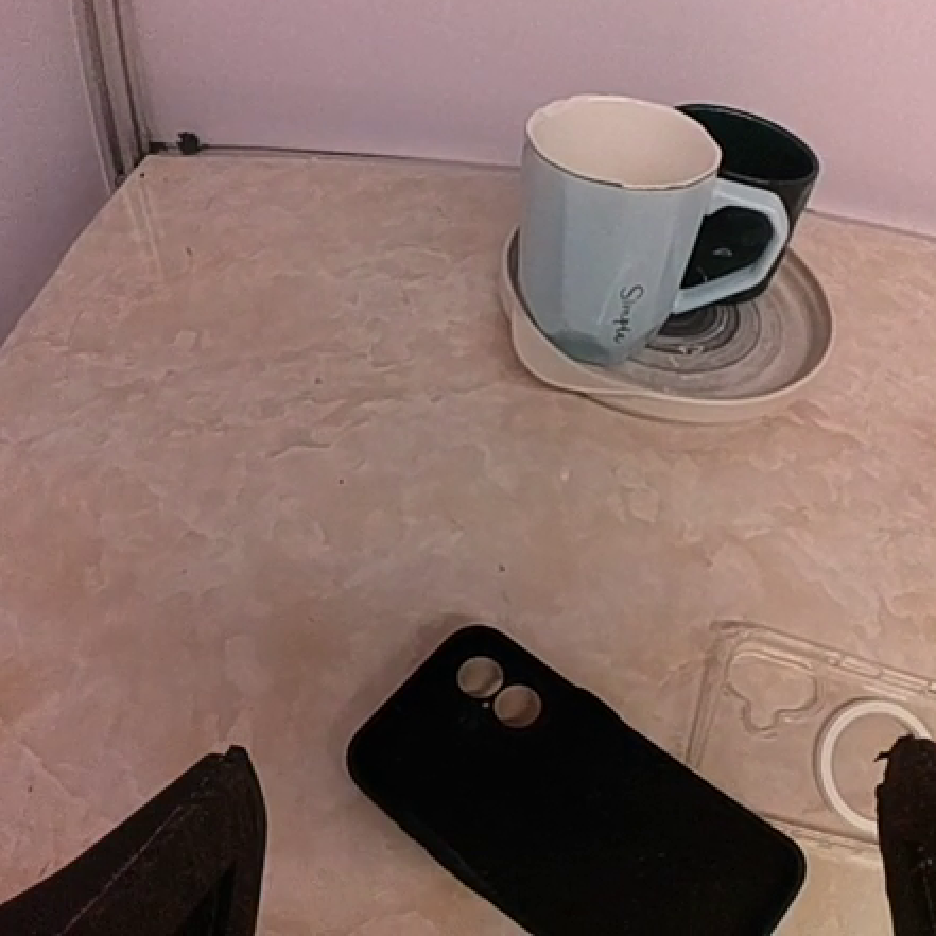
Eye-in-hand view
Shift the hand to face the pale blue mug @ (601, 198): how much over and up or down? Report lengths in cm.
right: 1.6 and up: 4.4

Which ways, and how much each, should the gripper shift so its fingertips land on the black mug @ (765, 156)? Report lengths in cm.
right: 12.0, up: 5.1 and forward: 36.7

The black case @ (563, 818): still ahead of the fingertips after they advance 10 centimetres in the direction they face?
no

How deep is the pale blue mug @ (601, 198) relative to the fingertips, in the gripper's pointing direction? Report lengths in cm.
22.5

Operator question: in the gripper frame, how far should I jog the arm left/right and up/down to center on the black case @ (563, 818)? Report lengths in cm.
right: 0.1 and down: 12.8

